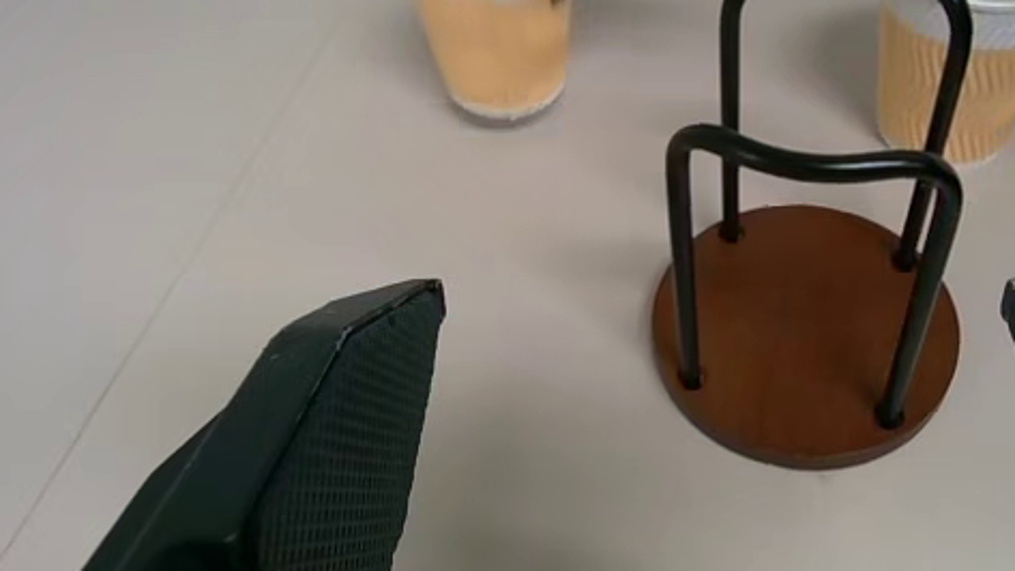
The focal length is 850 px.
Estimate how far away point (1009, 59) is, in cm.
29.2
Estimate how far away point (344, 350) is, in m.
0.07
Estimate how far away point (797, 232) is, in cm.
31.6
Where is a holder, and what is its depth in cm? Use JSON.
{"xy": [825, 357], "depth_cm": 28.1}
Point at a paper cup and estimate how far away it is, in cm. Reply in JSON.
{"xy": [494, 24], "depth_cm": 33.4}
